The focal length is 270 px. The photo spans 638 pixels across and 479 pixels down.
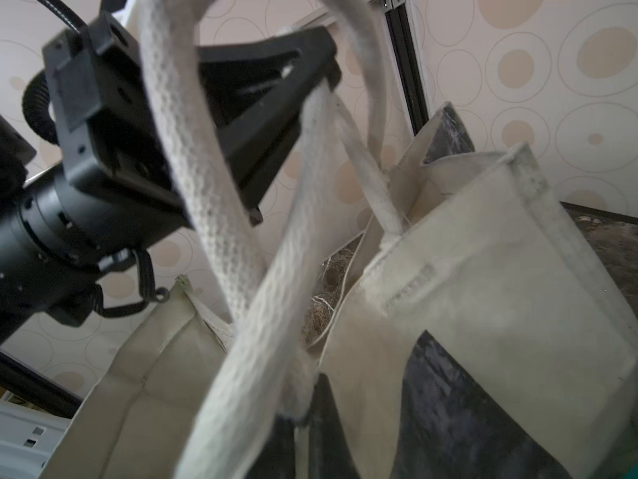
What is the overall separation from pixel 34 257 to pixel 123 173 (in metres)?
0.077

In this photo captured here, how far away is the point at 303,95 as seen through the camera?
115mm

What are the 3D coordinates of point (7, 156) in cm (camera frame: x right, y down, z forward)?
(-14.7, -3.7, 11.6)

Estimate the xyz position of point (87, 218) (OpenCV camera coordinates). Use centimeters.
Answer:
(-10.5, -0.9, 11.4)

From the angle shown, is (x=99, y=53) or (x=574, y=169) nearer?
(x=99, y=53)

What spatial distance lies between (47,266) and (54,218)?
2.5cm

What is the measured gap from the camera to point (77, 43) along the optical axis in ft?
0.317

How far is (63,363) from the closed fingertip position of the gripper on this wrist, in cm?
73.7

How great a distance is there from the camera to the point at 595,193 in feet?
1.532

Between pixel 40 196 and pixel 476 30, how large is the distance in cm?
62.9

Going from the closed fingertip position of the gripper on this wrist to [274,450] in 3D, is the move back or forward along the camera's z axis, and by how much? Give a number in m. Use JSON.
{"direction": "back", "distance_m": 0.035}

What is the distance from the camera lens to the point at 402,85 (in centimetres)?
64.1

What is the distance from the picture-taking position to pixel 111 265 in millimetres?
129

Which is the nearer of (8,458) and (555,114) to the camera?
(8,458)

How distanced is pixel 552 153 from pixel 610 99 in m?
0.105

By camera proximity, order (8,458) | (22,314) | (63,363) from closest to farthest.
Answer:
(22,314) < (8,458) < (63,363)

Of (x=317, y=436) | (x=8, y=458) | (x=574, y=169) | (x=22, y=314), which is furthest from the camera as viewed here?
(x=574, y=169)

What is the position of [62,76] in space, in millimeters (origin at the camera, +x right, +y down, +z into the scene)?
(-92, -55, 90)

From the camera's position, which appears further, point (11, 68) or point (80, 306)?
point (11, 68)

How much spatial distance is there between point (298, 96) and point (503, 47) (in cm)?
52.7

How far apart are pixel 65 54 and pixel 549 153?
64.3 cm

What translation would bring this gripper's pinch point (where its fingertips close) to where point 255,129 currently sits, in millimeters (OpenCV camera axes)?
(-19, -92, 13)

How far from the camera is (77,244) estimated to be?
119 mm

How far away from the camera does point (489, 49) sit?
1.576ft

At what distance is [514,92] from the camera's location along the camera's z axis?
48.5 centimetres

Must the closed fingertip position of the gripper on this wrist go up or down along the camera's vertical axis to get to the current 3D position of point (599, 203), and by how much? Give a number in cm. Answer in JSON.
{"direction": "up", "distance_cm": 10.6}

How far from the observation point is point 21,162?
0.124 m
